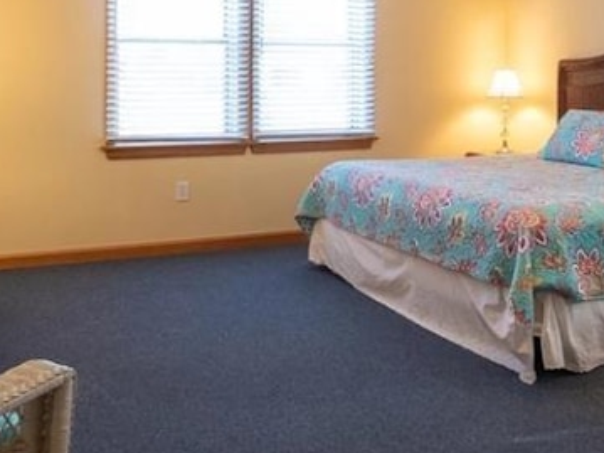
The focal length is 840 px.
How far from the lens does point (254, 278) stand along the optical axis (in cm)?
497

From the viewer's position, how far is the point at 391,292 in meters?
4.32

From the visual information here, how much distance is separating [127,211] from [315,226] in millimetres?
1301

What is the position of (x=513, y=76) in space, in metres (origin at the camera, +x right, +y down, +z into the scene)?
(1.60, -1.13, 6.17)

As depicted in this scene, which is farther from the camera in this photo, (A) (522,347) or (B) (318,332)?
(B) (318,332)

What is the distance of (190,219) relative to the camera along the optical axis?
18.9ft

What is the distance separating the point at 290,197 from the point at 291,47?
3.48 ft

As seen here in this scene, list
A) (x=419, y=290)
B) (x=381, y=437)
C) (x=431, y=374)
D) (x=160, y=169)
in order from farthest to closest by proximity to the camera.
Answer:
(x=160, y=169) > (x=419, y=290) > (x=431, y=374) > (x=381, y=437)

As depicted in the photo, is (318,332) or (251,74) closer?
(318,332)

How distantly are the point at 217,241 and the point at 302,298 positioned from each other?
1.45 metres

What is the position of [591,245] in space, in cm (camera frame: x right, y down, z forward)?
(116, 8, 329)

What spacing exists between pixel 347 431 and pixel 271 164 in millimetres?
3302

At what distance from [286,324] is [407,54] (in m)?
2.88

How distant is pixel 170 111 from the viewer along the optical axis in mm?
5594

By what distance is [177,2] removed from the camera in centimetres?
550

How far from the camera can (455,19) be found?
6.29 metres

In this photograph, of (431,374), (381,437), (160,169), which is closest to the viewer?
(381,437)

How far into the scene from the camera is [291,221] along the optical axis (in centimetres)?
604

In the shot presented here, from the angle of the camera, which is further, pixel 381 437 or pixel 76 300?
pixel 76 300

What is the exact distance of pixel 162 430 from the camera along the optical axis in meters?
2.88

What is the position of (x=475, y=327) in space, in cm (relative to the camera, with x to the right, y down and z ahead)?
(76, 44, 363)

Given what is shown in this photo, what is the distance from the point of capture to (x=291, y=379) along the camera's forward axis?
3.33m

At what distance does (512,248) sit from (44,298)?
102 inches
